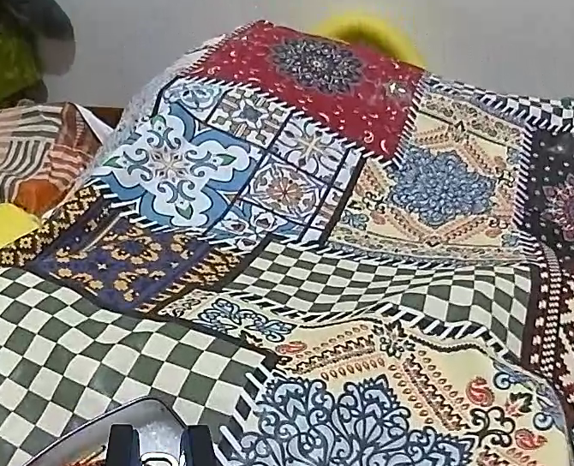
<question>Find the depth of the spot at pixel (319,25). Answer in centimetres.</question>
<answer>~130.5 cm</answer>
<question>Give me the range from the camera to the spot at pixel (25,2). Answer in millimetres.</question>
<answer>~1321 mm</answer>
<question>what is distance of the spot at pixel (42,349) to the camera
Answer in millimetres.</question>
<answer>~253 mm</answer>
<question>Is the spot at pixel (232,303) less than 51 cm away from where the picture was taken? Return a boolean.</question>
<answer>true</answer>
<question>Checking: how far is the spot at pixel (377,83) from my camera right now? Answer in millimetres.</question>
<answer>~614 mm</answer>
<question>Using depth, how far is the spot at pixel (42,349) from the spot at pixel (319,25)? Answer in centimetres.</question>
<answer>~123.1 cm</answer>
